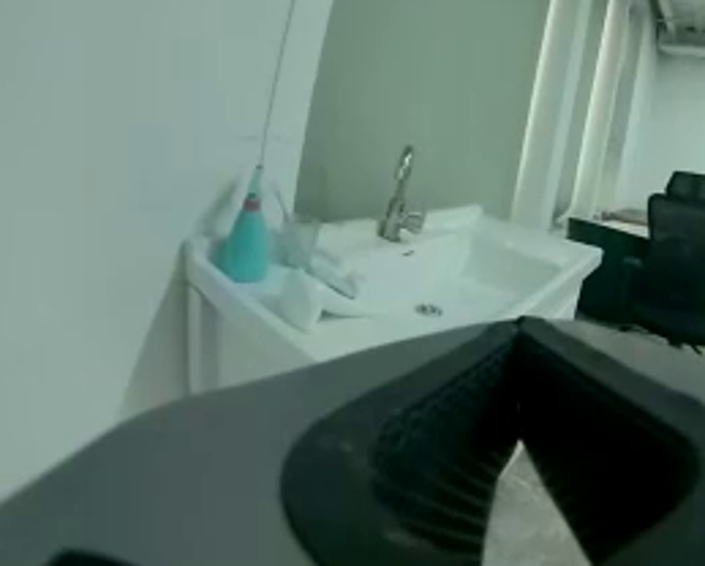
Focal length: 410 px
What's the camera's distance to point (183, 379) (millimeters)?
918 millimeters
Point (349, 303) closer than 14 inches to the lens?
No
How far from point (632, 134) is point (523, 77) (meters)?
2.338 meters
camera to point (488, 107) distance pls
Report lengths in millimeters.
1601 millimeters
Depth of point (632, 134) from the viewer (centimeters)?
312.8 centimeters
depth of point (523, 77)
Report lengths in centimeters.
170.9 centimeters
